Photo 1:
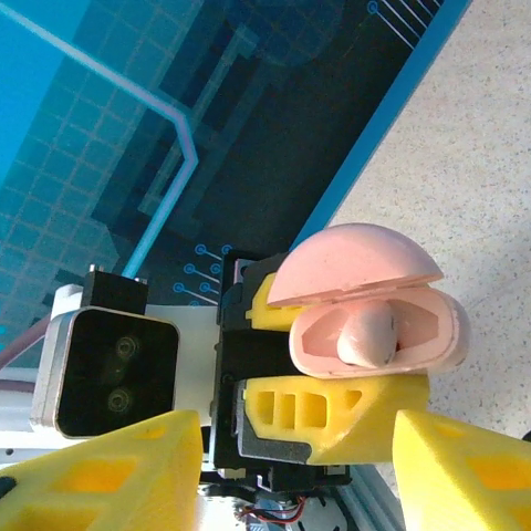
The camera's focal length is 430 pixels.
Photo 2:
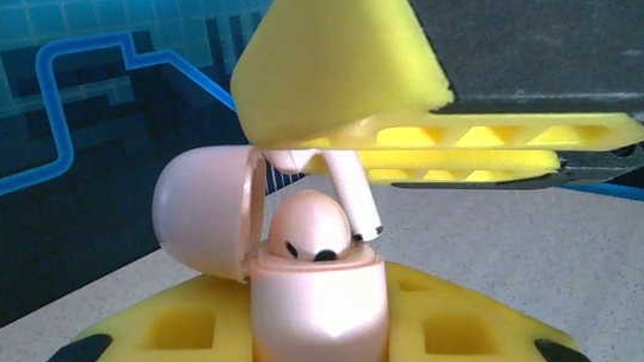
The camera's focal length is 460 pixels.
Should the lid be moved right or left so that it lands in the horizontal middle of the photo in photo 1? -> left
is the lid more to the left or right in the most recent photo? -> left
